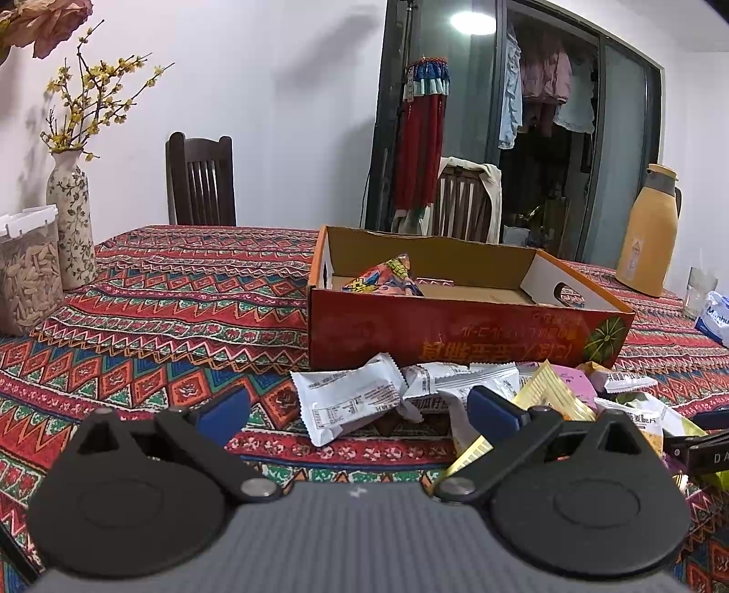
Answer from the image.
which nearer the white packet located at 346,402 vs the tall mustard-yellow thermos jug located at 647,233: the white packet
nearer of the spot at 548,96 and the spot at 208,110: the spot at 208,110
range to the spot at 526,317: 25.8cm
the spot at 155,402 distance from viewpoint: 20.7cm
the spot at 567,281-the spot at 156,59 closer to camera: the spot at 567,281
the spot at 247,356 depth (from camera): 27.8cm
